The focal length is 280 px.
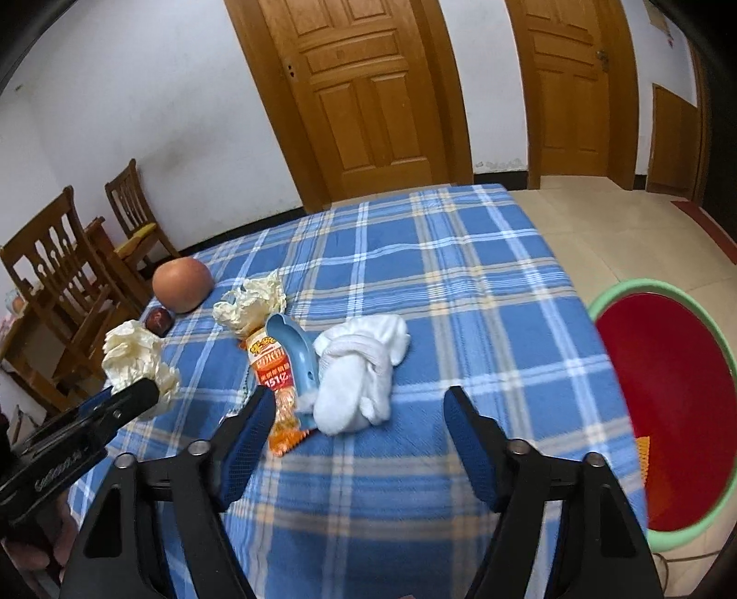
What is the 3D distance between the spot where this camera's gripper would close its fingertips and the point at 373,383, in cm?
2.0

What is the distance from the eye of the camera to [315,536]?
122 mm

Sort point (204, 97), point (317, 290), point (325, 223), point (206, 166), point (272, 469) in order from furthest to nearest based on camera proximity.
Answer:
point (206, 166) > point (204, 97) > point (325, 223) > point (317, 290) > point (272, 469)

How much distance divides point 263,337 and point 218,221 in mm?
1743

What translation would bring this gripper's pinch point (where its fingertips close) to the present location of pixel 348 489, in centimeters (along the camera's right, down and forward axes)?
(-0.9, 6.1, 0.9)

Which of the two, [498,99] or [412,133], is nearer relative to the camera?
[498,99]

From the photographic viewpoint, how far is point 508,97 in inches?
38.81

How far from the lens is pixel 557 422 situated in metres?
0.128

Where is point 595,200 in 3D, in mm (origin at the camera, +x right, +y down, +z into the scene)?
(1384, -684, 1163)

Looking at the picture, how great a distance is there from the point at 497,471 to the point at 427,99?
1726mm

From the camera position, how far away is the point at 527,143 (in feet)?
3.820

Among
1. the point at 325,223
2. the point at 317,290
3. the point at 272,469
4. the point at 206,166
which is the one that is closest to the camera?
the point at 272,469

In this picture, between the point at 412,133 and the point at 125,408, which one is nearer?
the point at 125,408

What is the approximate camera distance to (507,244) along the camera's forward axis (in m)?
0.236

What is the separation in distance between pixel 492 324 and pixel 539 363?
0.147ft

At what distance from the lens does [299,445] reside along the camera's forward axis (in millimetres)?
164

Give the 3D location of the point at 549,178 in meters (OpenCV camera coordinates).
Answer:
(1.222, -0.895, 1.409)

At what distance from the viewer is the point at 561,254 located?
96.4 centimetres

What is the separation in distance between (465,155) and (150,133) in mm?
1835

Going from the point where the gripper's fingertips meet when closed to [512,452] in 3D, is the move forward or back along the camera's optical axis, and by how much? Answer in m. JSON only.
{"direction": "back", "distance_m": 0.061}

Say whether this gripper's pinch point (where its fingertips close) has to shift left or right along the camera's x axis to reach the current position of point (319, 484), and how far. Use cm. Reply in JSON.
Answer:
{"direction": "left", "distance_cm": 2.6}

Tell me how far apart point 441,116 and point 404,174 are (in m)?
0.441

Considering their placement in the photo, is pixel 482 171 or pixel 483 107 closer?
pixel 483 107

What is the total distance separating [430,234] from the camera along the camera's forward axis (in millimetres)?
277

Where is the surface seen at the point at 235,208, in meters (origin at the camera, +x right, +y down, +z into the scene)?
(-0.774, -0.653, 1.534)

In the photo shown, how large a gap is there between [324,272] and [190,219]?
1785 mm

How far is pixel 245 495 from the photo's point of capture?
5.74 inches
